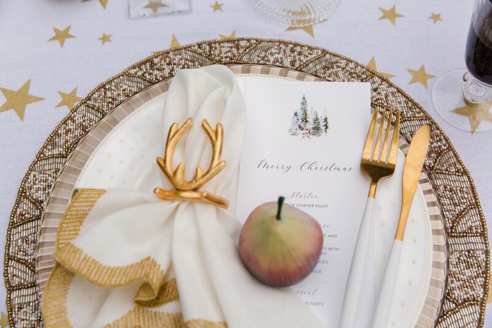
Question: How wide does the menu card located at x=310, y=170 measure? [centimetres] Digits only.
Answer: 8.7

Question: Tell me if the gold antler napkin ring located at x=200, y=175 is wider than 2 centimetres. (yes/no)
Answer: yes

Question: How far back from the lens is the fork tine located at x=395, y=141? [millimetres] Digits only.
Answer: 410

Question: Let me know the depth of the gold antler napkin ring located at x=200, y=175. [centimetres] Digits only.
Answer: 37.8

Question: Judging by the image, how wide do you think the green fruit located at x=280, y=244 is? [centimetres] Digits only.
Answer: 5.1

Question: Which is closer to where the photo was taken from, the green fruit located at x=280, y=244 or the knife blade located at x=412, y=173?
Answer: green fruit

